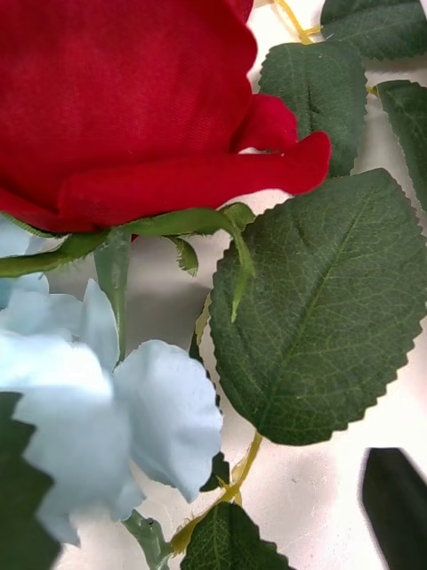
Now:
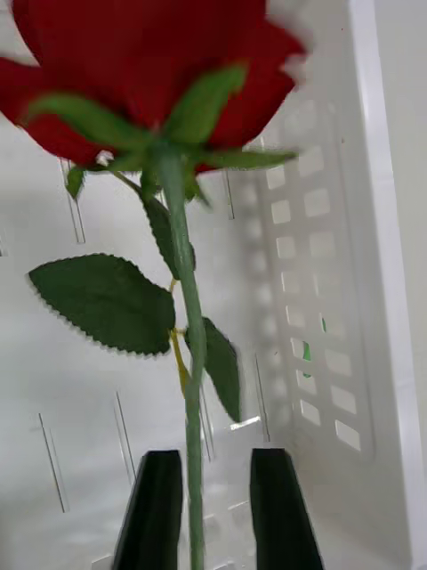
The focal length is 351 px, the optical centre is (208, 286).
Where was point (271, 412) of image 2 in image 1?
out of view
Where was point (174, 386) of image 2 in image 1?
out of view
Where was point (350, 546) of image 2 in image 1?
out of view
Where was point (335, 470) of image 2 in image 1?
out of view
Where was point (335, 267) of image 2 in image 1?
out of view
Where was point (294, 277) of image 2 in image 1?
out of view
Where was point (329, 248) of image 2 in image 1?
out of view
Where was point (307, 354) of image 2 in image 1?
out of view
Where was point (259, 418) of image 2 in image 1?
out of view
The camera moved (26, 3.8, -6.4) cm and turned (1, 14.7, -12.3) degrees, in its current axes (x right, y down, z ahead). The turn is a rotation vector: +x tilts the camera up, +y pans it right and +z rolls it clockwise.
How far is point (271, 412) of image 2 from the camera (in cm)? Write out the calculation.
Match in image 1: out of view, so can't triangulate
Depth by eye ≈ 27.8 cm
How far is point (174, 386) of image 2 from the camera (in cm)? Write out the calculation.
Match in image 1: out of view, so can't triangulate
Depth by eye ≈ 25.8 cm
